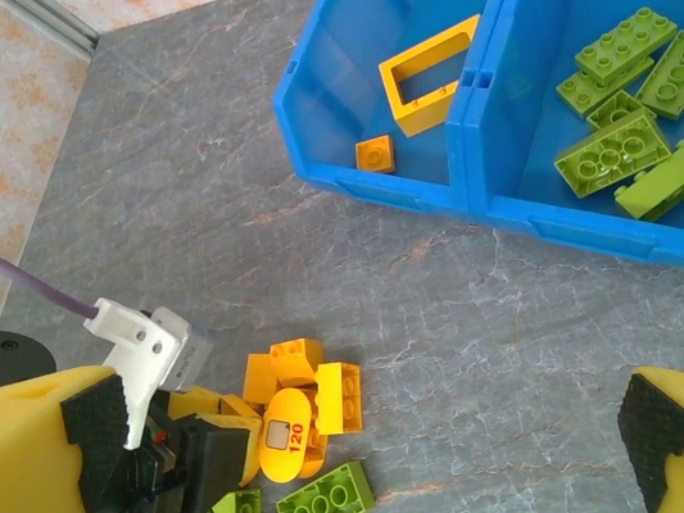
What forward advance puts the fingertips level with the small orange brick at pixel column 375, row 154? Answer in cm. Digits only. 34.2
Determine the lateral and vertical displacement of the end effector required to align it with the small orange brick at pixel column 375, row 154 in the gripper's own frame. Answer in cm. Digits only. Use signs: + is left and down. (-0.3, 8.2)
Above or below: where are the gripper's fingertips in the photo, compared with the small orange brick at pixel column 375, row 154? below
